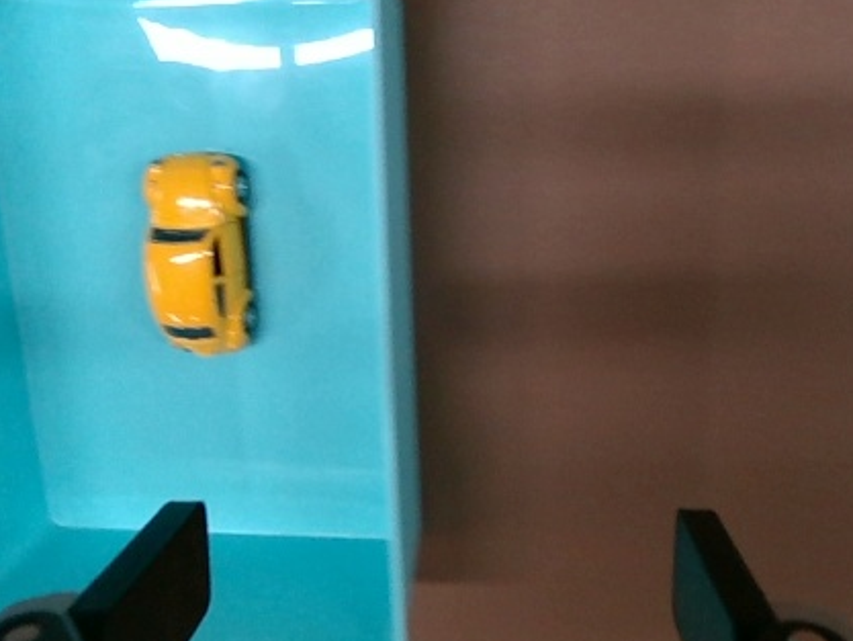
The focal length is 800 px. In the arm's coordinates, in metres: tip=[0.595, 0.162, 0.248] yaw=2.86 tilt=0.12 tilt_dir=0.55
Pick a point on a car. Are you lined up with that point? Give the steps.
Car: at (197, 193)
Going straight down, the gripper lands at: (513, 287)
Offset right in the picture ≈ -0.154 m
Offset up in the picture ≈ 0.054 m
Picture right, in the arm's axes = (cos(yaw), sin(yaw)) = (cos(2.86), sin(2.86)) = (-0.961, 0.278)
Picture up, in the arm's axes = (-sin(yaw), cos(yaw)) = (-0.278, -0.961)
Move = offset right · picture right + offset up · picture up = -0.154 · (-0.961, 0.278) + 0.054 · (-0.278, -0.961) = (0.133, -0.095) m
New position = tip + move = (0.595, 0.162) + (0.133, -0.095) = (0.728, 0.067) m
Distance to move = √(0.133² + (-0.095)²) = 0.163 m
Lined up (within 0.02 m)? 0.163 ≥ 0.02, so no
